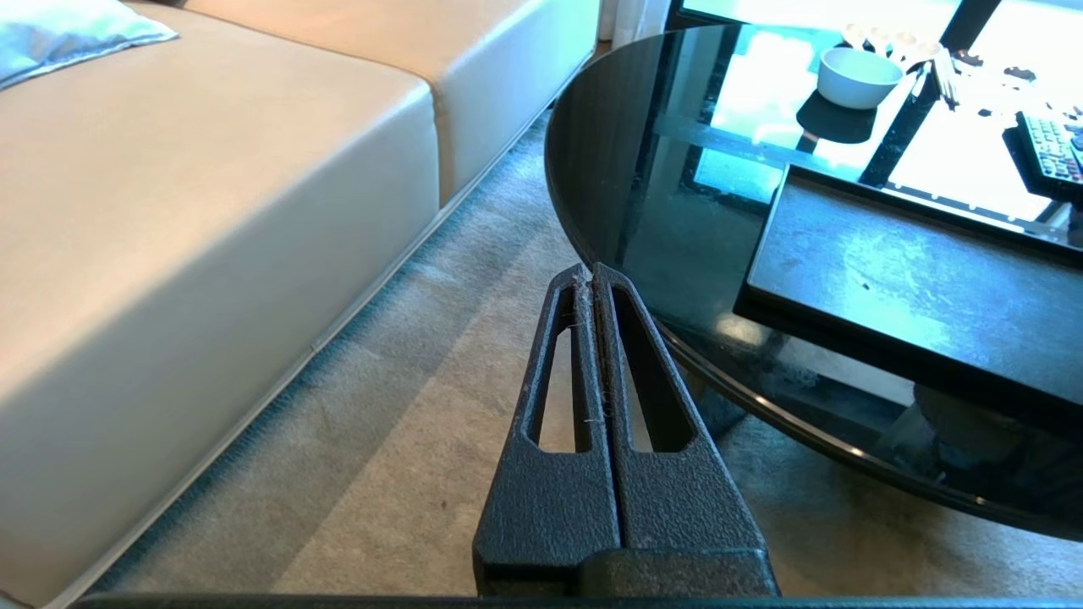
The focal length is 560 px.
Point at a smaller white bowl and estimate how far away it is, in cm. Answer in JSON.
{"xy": [857, 75], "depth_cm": 85.3}
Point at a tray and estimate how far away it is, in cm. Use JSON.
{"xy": [897, 288], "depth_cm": 55.2}
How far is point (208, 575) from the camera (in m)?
0.751
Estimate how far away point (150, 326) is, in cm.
55.0
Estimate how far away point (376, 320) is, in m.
1.080
